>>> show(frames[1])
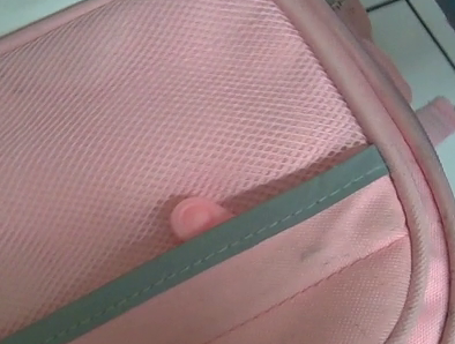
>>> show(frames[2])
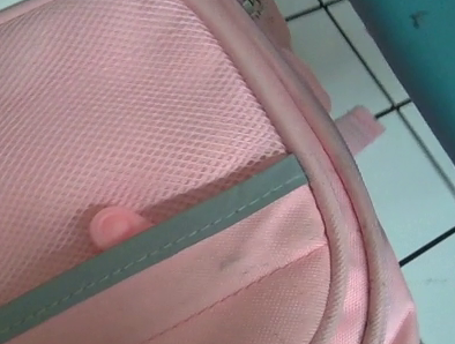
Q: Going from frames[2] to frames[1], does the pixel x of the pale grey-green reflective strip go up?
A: yes
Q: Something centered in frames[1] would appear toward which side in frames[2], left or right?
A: left
